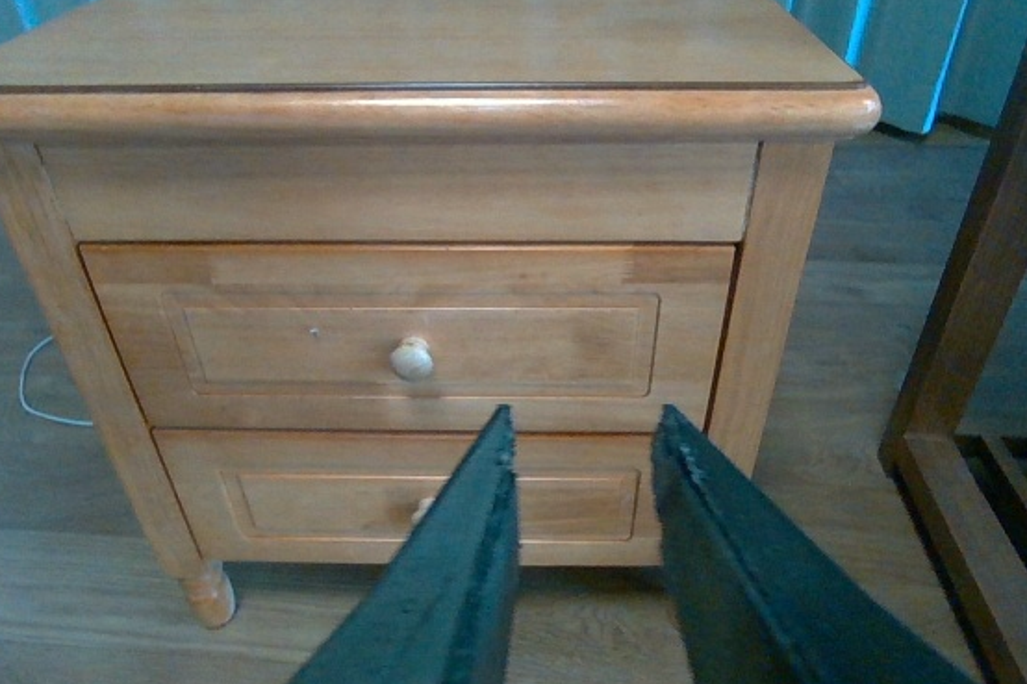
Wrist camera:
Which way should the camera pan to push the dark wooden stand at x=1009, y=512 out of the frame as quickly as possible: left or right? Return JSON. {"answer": "left"}
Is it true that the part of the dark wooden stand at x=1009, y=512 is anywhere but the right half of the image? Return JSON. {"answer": "no"}
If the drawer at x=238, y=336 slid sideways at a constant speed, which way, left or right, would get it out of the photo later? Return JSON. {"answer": "right"}
